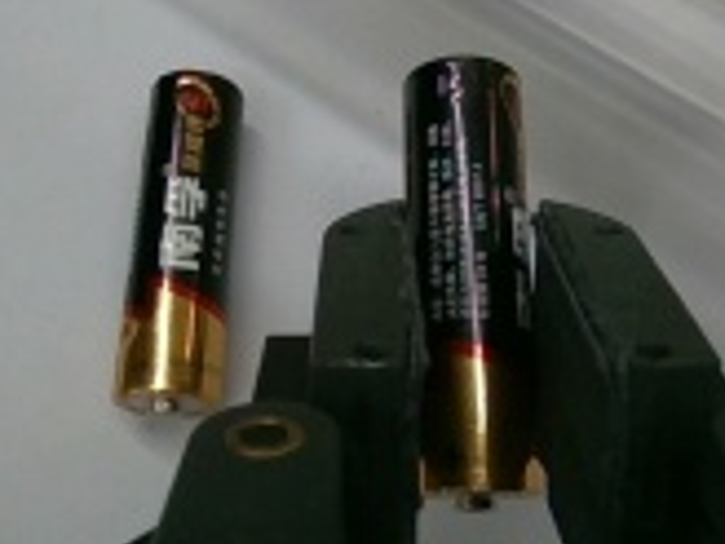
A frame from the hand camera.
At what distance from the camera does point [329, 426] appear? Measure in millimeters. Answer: The picture puts point [329, 426] at a depth of 72mm.
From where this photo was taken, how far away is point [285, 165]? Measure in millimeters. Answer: By my estimate, point [285, 165] is 148mm from the camera.
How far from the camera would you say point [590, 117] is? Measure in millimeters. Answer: In camera coordinates, point [590, 117] has a depth of 147mm.
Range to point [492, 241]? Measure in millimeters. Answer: From the viewpoint of this photo, point [492, 241] is 101mm away.
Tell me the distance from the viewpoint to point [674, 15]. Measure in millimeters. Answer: Point [674, 15] sits 153mm from the camera.
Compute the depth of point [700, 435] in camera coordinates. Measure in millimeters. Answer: By my estimate, point [700, 435] is 73mm from the camera.
